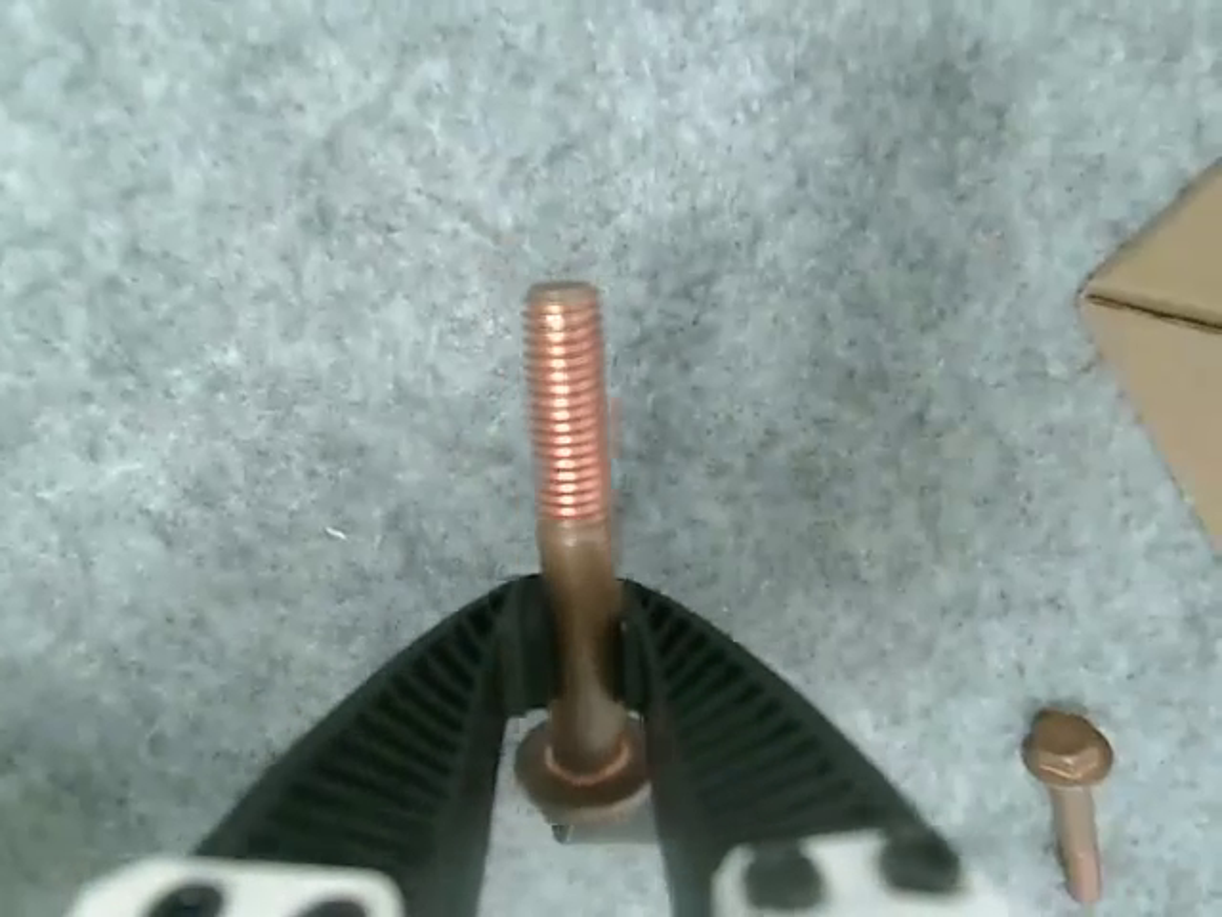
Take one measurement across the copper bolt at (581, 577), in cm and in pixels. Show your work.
Real size ≈ 7.4 cm
Edge pixels: (581, 283), (581, 816)
Size in the image = 816 − 283 = 533 px
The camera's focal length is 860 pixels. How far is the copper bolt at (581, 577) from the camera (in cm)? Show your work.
Distance = focal length × real size ÷ size in the image = 860 × 7.4 ÷ 533 = 11.9 cm
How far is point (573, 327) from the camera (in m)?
0.106
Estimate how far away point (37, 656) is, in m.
0.154
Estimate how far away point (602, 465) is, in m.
0.114
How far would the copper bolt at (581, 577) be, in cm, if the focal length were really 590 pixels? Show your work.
Distance = focal length × real size ÷ size in the image = 590 × 7.4 ÷ 533 = 8.2 cm
